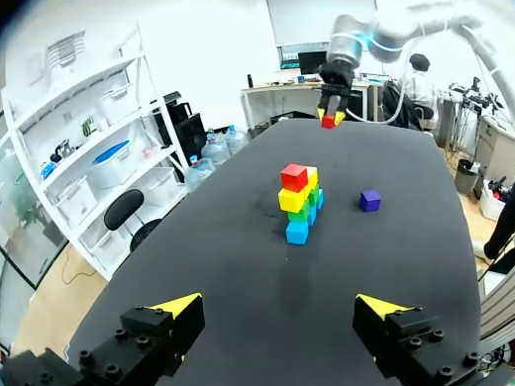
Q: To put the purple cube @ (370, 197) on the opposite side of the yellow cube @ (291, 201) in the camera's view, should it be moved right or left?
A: Left.
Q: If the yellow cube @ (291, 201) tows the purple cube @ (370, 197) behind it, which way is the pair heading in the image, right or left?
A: Left.
